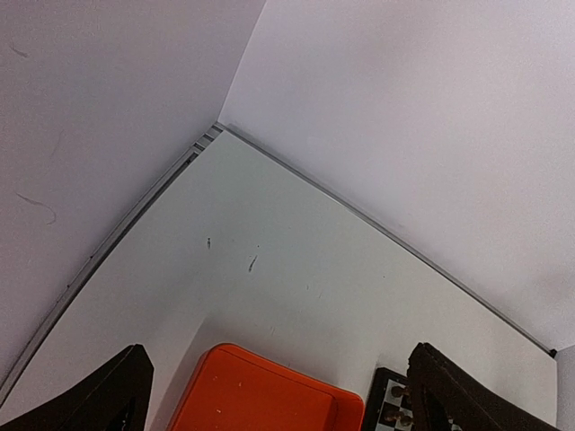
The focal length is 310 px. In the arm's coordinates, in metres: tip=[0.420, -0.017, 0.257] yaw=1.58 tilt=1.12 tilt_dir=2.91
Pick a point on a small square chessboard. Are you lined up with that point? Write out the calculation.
Small square chessboard: at (384, 408)
Going straight down, the gripper lands at: (177, 385)
Gap right in the image ≈ 0.260 m
Gap up in the image ≈ -0.029 m
Image right, in the arm's axes = (cos(yaw), sin(yaw)) = (cos(1.58), sin(1.58)) = (-0.009, 1.000)
Image up, in the arm's axes = (-sin(yaw), cos(yaw)) = (-1.000, -0.009)
Move = gap right × image right + gap up × image up = 0.260 × (-0.009, 1.000) + (-0.029) × (-1.000, -0.009) = (0.027, 0.260) m
Goal = tip + move = (0.420, -0.017) + (0.027, 0.260) = (0.447, 0.243) m
Length of the move = √(0.027² + 0.260²) = 0.261 m
Lined up (within 0.02 m)? 0.261 ≥ 0.02, so no
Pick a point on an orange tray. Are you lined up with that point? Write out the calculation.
Orange tray: at (238, 391)
Going straight down, the gripper lands at: (177, 385)
Gap right in the image ≈ 0.067 m
Gap up in the image ≈ 0.000 m
Image right, in the arm's axes = (cos(yaw), sin(yaw)) = (cos(1.58), sin(1.58)) = (-0.009, 1.000)
Image up, in the arm's axes = (-sin(yaw), cos(yaw)) = (-1.000, -0.009)
Move = gap right × image right + gap up × image up = 0.067 × (-0.009, 1.000) + 0.000 × (-1.000, -0.009) = (-0.001, 0.067) m
Goal = tip + move = (0.420, -0.017) + (-0.001, 0.067) = (0.419, 0.050) m
Length of the move = √((-0.001)² + 0.067²) = 0.067 m
Lined up (within 0.02 m)? 0.067 ≥ 0.02, so no
